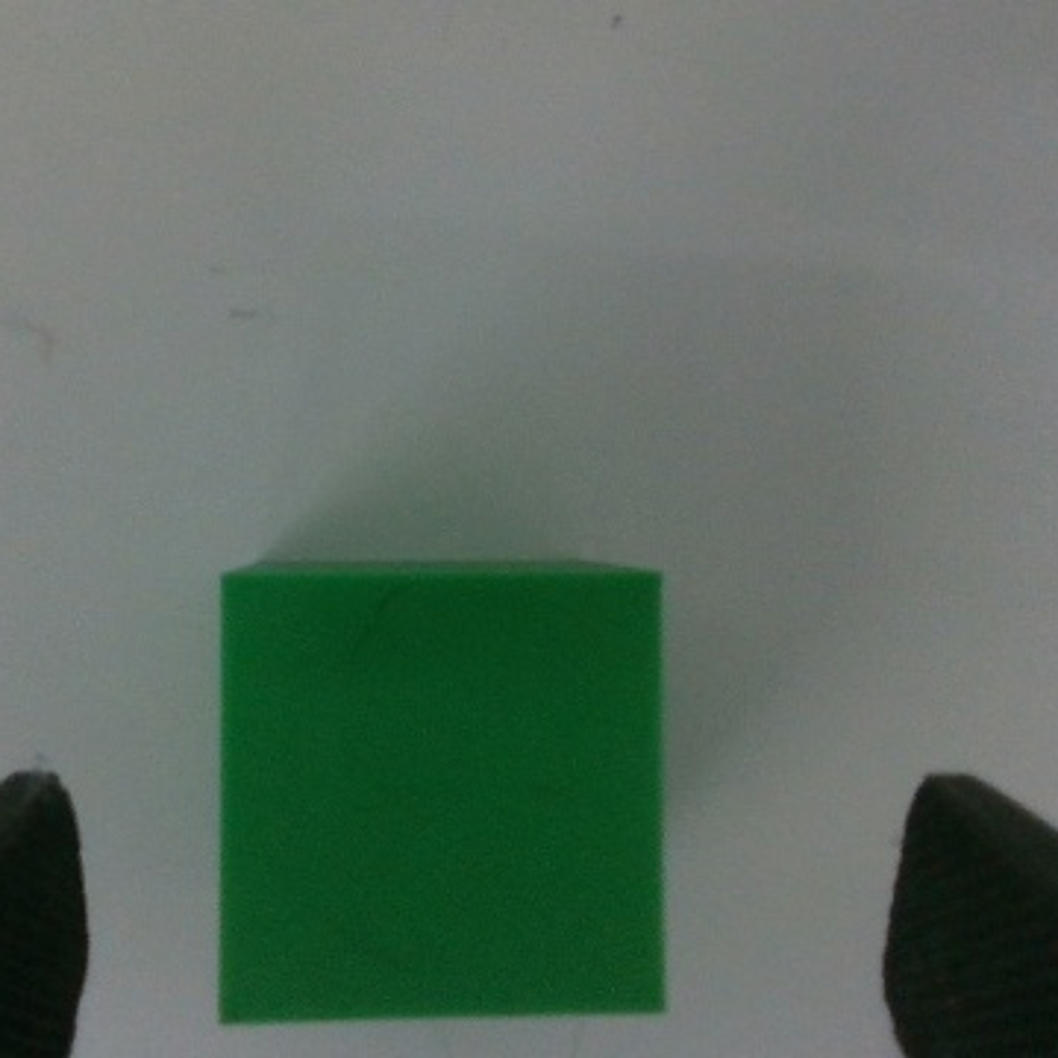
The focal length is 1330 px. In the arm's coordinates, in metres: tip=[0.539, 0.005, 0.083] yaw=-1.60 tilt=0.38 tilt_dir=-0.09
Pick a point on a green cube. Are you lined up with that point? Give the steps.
Green cube: pixel (445, 792)
Going straight down, the gripper lands at: (470, 821)
Gap right in the image: about -0.003 m
Gap up in the image: about 0.003 m
Image right, in the arm's axes = (cos(yaw), sin(yaw)) = (cos(-1.60), sin(-1.60)) = (-0.029, -1.000)
Image up, in the arm's axes = (-sin(yaw), cos(yaw)) = (1.000, -0.029)
Move = gap right * image right + gap up * image up = -0.003 * (-0.029, -1.000) + 0.003 * (1.000, -0.029) = (0.003, 0.003) m
Goal = tip + move = (0.539, 0.005) + (0.003, 0.003) = (0.542, 0.008) m
Length of the move = sqrt(0.003^2 + 0.003^2) = 0.004 m
Lined up (within 0.02 m)? 0.004 < 0.02, so yes
